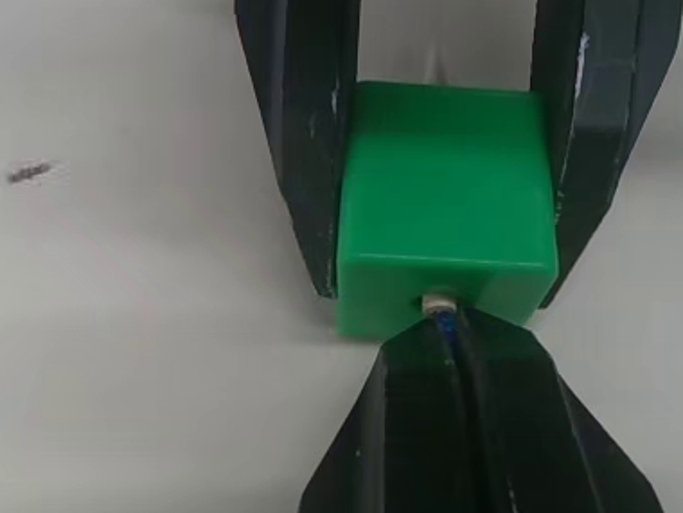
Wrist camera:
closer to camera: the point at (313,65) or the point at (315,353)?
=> the point at (313,65)
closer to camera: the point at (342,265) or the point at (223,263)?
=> the point at (342,265)
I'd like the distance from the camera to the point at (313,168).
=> about 9.8 cm
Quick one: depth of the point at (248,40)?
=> about 9.7 cm
